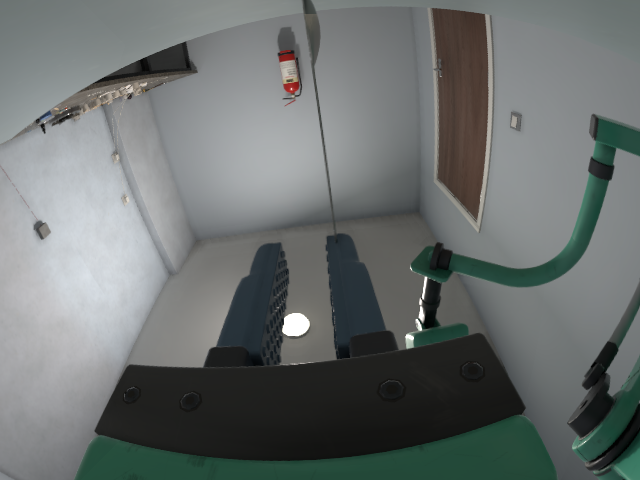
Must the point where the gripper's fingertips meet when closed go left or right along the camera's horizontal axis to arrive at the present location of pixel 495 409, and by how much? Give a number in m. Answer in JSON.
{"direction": "right", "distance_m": 0.032}

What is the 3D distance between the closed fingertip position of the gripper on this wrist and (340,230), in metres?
2.938

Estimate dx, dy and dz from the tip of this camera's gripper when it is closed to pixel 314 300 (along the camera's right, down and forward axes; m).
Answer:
(-0.038, 0.470, 2.118)

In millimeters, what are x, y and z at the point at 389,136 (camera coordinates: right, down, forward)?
(689, -1026, 2676)

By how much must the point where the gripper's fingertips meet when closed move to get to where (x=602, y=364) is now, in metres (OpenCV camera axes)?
(0.255, 0.103, 0.028)

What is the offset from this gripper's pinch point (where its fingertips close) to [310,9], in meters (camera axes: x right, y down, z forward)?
(0.002, -0.087, -0.043)

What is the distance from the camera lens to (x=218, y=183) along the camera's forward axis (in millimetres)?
2916

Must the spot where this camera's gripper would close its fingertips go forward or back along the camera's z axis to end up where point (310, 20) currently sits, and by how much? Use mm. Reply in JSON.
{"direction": "back", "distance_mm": 43}

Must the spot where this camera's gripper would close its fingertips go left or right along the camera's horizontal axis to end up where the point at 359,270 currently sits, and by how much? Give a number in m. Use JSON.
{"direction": "right", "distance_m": 0.018}

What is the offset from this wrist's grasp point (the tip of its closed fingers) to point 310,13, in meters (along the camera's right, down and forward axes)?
(0.002, -0.085, -0.043)

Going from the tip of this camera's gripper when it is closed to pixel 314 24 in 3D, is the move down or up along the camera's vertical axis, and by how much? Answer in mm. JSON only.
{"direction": "up", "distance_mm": 82}

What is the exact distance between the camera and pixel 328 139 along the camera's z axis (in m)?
2.694

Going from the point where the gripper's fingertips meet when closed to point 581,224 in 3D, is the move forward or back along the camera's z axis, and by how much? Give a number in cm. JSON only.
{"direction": "forward", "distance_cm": 10.7}

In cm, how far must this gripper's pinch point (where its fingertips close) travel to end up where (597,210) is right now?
31.9

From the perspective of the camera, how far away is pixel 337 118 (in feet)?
8.458

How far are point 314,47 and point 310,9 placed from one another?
0.59 inches

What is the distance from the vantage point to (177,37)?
4.31 inches

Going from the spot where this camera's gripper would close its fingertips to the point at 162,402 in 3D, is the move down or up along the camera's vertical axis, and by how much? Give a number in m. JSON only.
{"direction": "down", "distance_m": 0.023}
